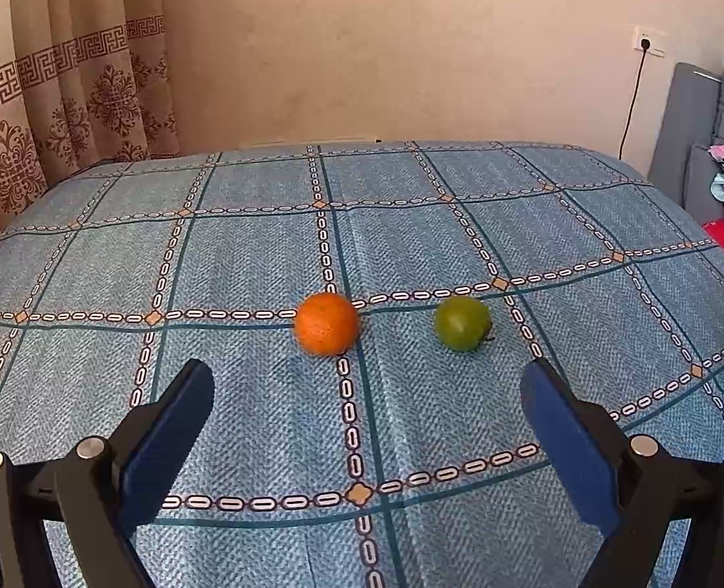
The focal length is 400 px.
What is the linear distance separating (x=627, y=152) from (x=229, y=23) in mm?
1456

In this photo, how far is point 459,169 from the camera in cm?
44.7

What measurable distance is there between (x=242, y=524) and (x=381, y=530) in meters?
0.068

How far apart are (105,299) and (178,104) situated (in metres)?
0.952

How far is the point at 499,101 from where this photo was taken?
1083 millimetres

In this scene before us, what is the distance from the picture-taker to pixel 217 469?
0.186 meters

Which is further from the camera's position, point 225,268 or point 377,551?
point 225,268

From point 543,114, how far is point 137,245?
1.255 meters

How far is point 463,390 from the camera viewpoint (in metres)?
0.234

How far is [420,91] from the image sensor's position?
104.7cm

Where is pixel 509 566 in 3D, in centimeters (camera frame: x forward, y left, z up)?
(15.4, -7.1, -13.6)

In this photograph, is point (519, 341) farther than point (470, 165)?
No

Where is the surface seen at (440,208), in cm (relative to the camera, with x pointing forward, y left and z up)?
(37.6, -7.6, 8.2)

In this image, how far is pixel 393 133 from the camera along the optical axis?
113.1 cm

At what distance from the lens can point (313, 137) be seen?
43.70 inches

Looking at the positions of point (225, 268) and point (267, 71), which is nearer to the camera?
point (225, 268)

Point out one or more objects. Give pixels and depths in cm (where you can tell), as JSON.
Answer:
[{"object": "grey headboard", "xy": [695, 120], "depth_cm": 102.2}, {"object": "blue patterned tablecloth", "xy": [251, 413], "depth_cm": 21.6}, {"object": "cable", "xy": [646, 45]}, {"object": "green fruit", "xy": [461, 323], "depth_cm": 24.1}]

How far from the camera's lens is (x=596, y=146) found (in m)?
1.209
